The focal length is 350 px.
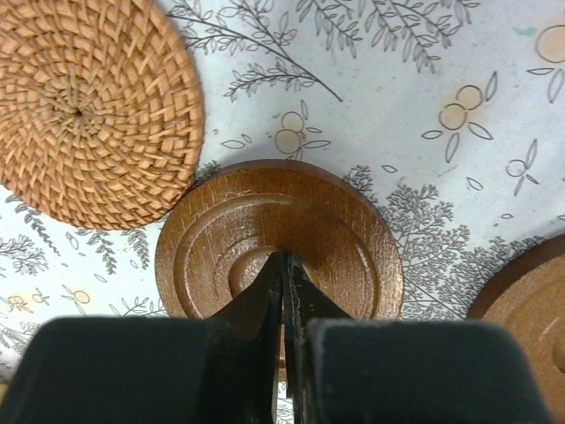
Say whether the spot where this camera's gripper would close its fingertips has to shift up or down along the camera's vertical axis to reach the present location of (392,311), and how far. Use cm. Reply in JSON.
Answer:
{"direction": "down", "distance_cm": 2.1}

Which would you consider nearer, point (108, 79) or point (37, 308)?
point (108, 79)

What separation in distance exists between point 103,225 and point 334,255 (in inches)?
4.11

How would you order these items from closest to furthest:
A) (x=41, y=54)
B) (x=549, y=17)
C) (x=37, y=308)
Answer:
(x=549, y=17), (x=41, y=54), (x=37, y=308)

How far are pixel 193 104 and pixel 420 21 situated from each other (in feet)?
0.275

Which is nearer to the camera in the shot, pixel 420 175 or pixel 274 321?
pixel 274 321

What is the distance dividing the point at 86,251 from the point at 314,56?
140 mm

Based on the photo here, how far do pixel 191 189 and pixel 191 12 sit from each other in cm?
6.7

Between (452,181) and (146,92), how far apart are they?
12.1cm

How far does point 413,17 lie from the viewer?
113mm

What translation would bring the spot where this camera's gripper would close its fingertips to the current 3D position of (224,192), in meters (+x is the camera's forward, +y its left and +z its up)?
(-0.011, 0.024, 0.028)

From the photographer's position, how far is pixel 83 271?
17.5cm

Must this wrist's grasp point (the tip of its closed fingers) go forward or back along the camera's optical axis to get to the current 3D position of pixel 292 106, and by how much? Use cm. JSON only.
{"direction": "back", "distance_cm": 2.0}

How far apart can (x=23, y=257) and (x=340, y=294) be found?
0.162m

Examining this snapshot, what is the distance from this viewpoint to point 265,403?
0.227ft

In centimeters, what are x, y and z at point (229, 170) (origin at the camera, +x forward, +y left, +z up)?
(13.7, 2.2, 1.8)

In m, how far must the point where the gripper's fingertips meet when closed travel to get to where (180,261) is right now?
0.047

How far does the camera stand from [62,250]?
0.171 m

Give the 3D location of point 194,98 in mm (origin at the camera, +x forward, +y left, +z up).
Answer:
(128, 34, 44)

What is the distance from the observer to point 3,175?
0.153 metres

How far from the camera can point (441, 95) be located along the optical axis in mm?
121

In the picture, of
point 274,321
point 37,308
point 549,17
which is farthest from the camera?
point 37,308

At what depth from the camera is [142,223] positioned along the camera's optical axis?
153 millimetres

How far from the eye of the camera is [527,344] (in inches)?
5.76

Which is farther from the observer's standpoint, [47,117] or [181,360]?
[47,117]

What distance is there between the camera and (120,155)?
0.459ft

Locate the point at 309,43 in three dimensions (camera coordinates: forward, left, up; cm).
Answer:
(12.0, -0.8, 6.0)
